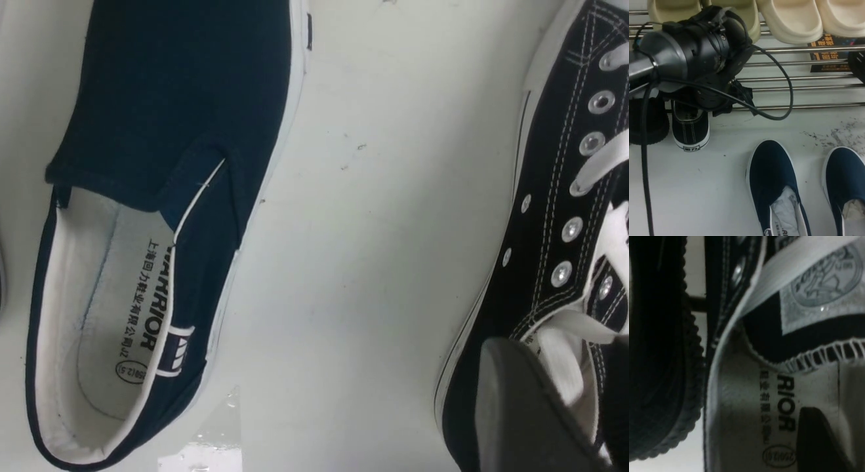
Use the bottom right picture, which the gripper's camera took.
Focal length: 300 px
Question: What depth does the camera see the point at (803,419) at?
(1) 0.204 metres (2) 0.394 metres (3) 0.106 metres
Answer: 3

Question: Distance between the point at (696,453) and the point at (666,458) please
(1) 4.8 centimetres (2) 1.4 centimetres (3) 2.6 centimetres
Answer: 3

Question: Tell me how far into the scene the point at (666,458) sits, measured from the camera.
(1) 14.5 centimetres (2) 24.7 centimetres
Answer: 2

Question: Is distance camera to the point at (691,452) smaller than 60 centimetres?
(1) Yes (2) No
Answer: 1

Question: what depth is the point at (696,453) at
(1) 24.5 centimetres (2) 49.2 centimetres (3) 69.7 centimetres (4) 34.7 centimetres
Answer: 1

